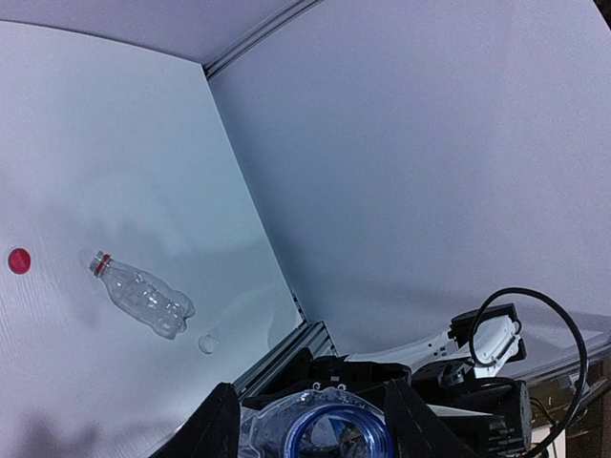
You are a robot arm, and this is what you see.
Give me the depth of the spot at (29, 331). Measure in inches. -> Approx. 11.0in.
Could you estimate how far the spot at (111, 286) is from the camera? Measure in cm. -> Approx. 40.0cm.
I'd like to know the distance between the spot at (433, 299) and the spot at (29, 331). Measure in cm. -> Approx. 73.9cm.
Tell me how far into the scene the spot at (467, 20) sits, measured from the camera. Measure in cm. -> Approx. 56.5cm.
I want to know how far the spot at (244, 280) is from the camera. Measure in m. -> Approx. 0.652m.
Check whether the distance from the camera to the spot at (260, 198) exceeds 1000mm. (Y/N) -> N.
